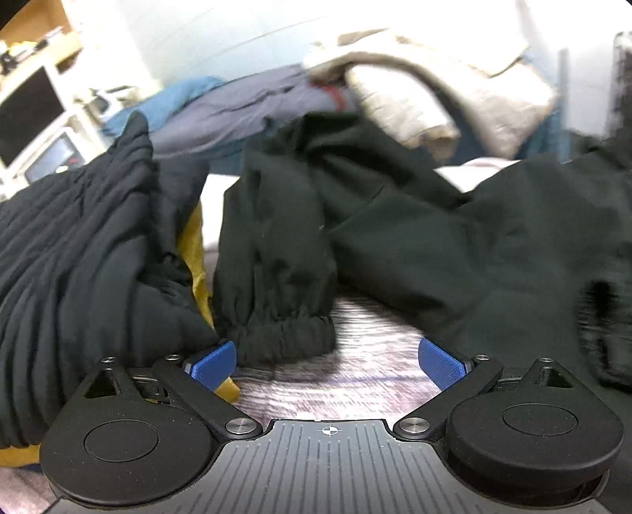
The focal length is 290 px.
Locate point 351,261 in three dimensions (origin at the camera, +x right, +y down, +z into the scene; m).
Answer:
(0.018, -0.005, 0.218)

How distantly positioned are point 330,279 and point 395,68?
526 mm

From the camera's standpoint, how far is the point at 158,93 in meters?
1.32

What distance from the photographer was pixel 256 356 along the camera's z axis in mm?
198

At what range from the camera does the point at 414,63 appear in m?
0.45

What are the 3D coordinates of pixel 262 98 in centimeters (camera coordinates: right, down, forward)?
(-20.1, -53.6, 80.9)

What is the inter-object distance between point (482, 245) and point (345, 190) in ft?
0.40

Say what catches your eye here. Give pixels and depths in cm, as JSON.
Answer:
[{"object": "striped bedcover", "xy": [356, 376], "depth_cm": 21.0}]

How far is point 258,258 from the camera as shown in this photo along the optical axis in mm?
204

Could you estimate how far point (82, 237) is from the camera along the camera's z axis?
0.12 m

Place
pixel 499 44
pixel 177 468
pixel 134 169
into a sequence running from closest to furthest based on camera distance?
pixel 177 468, pixel 134 169, pixel 499 44

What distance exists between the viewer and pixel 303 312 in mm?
194

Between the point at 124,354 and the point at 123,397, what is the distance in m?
0.05

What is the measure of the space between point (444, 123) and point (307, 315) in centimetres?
46.5

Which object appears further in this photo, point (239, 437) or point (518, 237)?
point (518, 237)

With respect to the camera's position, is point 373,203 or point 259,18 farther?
point 259,18

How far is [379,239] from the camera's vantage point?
8.36 inches

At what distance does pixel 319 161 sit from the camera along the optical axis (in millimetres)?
248
